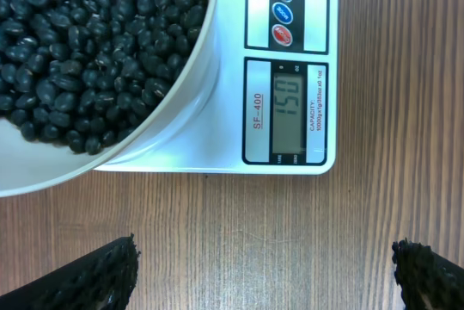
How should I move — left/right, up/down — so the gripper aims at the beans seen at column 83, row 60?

left by 3.8 inches / up by 2.1 inches

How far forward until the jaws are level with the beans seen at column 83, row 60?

3.1 inches

